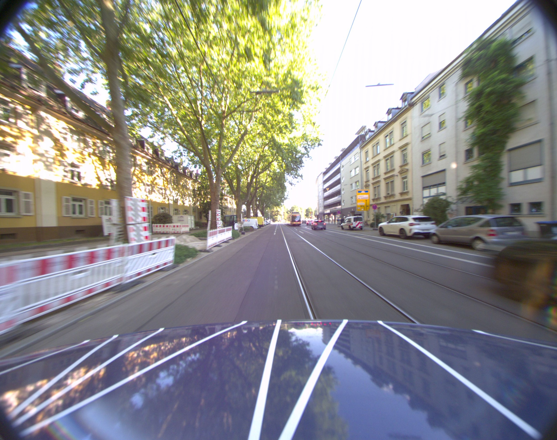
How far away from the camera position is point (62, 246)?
12369mm

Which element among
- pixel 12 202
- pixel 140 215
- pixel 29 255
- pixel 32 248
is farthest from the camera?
pixel 12 202

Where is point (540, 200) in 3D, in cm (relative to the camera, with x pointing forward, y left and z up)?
(1157, -1542, 129)

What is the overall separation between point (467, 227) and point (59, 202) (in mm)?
26856

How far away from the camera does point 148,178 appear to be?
25.8 meters

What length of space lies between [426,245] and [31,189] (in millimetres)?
25853

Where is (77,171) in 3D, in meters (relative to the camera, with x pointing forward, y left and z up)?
(16.83, 17.41, 4.34)

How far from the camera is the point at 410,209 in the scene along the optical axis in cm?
2440

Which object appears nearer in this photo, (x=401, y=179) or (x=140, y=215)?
(x=140, y=215)

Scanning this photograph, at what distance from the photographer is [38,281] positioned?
10.2ft

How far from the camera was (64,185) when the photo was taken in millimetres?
15630

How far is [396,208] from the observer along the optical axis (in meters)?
25.8

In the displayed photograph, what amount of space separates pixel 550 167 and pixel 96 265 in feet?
68.4

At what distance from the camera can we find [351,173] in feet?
137

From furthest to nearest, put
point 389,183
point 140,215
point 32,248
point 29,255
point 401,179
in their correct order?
point 389,183, point 401,179, point 32,248, point 29,255, point 140,215

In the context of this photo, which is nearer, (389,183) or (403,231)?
(403,231)

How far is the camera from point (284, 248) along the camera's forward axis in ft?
36.3

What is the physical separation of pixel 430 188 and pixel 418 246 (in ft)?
42.0

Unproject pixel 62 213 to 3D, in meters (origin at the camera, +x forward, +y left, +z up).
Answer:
(15.43, 17.12, 0.65)

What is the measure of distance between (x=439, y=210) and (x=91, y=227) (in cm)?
3067

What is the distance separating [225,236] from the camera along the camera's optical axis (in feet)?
47.9

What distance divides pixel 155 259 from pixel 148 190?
24.4m
